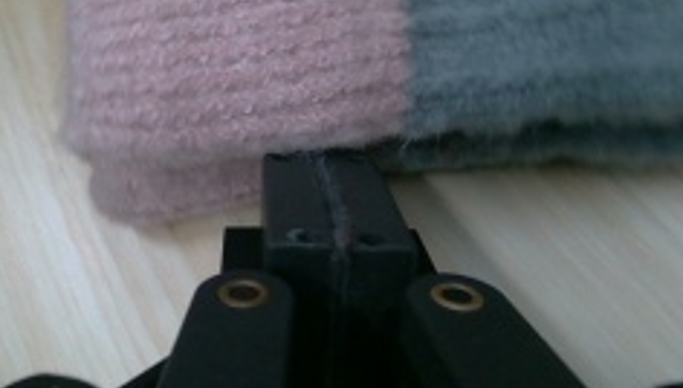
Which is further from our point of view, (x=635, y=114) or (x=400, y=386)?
(x=635, y=114)

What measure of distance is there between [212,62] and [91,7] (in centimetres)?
2.4

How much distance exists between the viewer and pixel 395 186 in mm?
104

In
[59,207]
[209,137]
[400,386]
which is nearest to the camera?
[400,386]

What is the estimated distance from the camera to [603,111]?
0.364 ft

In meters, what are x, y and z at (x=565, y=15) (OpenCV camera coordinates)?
(0.038, -0.031, 0.112)

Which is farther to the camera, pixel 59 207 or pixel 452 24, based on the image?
pixel 59 207

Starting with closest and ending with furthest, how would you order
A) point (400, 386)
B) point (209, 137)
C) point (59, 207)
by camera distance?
point (400, 386) < point (209, 137) < point (59, 207)

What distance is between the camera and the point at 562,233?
116 millimetres

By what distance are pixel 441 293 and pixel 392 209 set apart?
13 mm

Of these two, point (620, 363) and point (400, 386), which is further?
point (620, 363)

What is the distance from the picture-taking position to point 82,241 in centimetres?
12.6

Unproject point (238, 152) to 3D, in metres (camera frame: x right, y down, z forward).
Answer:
(-0.016, -0.007, 0.097)

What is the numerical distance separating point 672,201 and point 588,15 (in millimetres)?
35

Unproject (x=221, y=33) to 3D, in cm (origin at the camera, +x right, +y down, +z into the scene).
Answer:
(-2.0, -2.6, 10.0)

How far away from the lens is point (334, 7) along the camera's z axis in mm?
102

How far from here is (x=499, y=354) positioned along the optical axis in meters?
0.06

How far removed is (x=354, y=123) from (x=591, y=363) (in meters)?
0.06

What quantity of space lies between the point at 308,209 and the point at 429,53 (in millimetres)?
40

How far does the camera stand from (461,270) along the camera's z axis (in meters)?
0.12

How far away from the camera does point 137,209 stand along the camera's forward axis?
12.2 cm

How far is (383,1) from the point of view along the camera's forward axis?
0.10 metres

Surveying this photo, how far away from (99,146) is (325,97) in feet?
0.13
